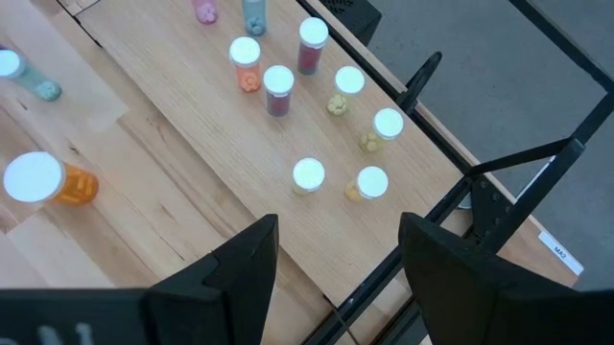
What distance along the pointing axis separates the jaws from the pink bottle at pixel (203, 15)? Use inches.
10.6 inches
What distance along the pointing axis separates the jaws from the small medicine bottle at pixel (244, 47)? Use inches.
7.8 inches
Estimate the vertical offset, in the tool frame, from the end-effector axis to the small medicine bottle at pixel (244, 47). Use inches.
2.6 inches up
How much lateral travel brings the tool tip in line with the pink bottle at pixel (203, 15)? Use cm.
12.6 centimeters to the left
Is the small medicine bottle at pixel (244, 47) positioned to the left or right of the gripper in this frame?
left
